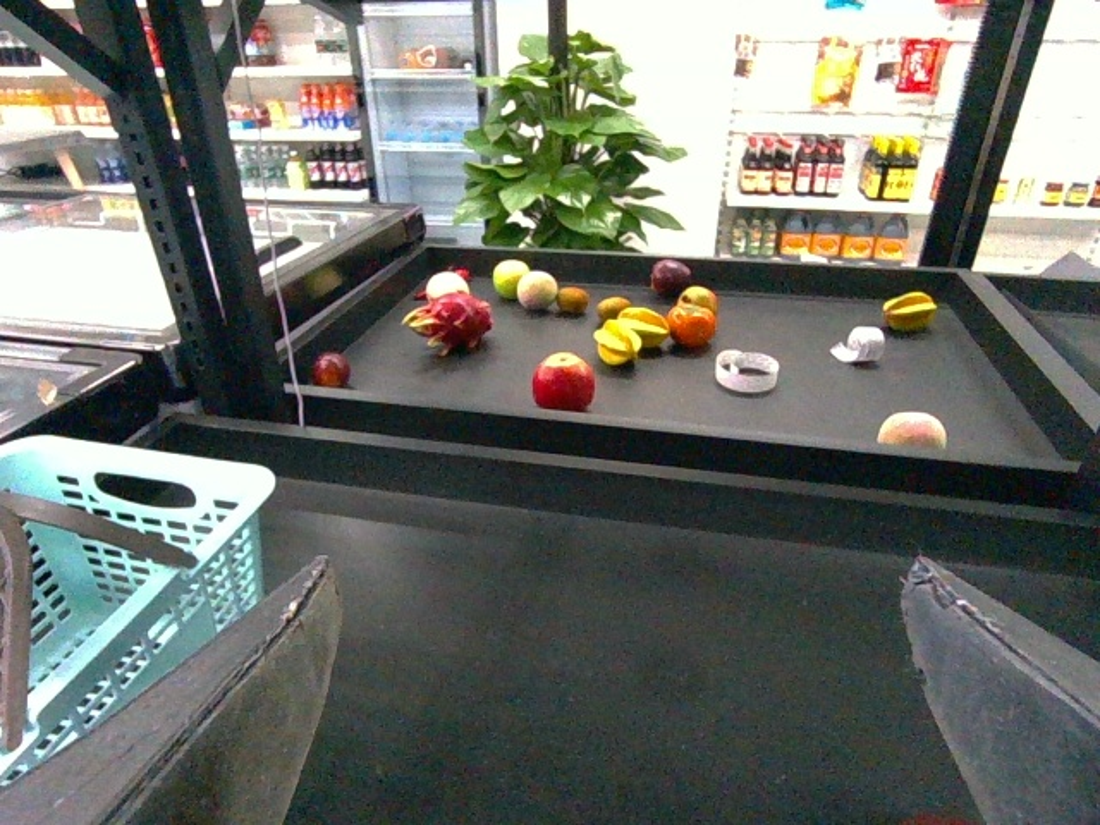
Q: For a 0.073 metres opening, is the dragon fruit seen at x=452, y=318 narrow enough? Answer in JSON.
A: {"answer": false}
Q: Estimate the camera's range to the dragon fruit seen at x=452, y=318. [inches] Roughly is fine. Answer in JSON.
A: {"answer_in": 47}
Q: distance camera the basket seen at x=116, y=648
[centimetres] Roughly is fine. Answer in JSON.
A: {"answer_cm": 42}
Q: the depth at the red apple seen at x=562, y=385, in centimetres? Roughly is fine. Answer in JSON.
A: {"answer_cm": 101}
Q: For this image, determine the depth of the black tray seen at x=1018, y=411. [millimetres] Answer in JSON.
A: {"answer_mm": 1001}
